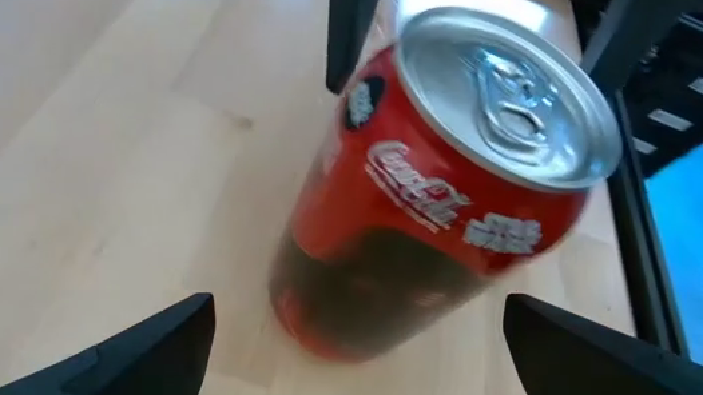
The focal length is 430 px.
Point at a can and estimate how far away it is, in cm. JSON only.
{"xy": [471, 148], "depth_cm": 8.6}
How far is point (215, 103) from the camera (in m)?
0.233
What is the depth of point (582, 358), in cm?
7.8
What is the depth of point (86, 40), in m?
0.230
